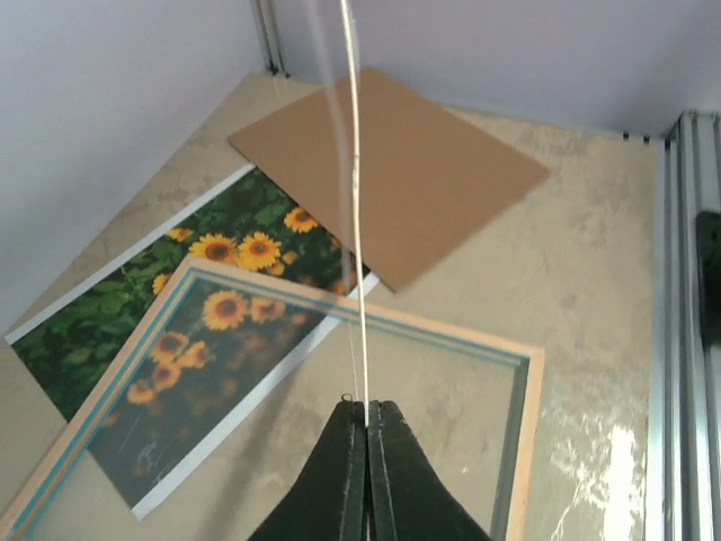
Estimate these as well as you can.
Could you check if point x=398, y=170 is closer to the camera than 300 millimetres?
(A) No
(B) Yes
(A) No
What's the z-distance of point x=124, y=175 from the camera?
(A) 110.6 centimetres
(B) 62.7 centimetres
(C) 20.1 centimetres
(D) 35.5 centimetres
(B) 62.7 centimetres
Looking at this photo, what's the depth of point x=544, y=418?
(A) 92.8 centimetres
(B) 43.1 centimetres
(B) 43.1 centimetres
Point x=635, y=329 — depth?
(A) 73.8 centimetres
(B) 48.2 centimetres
(B) 48.2 centimetres
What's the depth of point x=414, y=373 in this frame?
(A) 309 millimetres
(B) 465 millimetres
(B) 465 millimetres
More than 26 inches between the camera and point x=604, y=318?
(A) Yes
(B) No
(B) No
